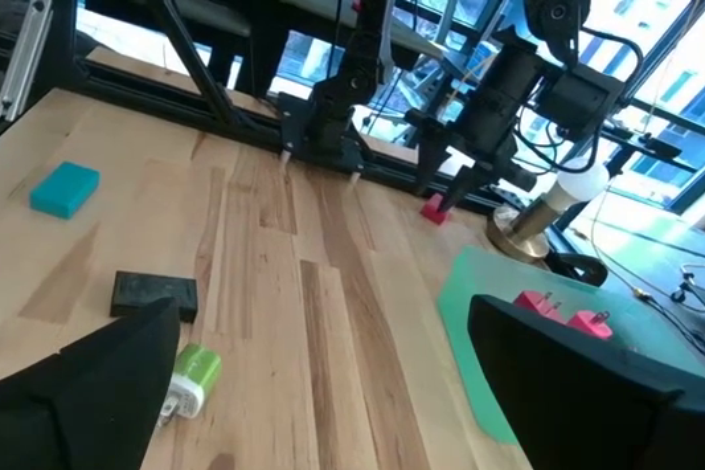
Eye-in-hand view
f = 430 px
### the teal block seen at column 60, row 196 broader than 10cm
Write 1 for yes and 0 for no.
0

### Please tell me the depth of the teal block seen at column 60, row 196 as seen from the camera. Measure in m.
about 0.368m

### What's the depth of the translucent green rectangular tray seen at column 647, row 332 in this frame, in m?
about 0.483m

